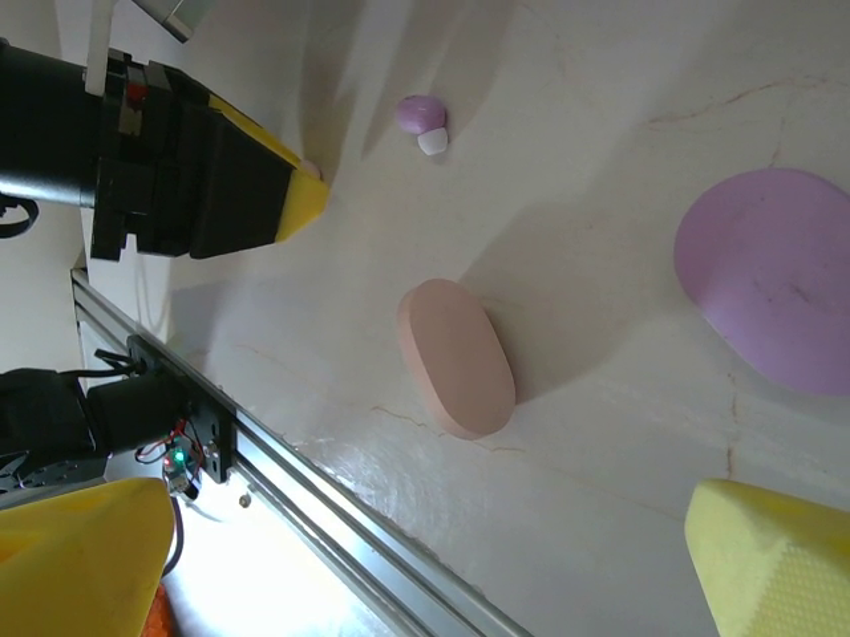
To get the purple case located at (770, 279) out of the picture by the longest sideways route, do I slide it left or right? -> left
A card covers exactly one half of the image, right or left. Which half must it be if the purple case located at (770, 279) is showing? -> left
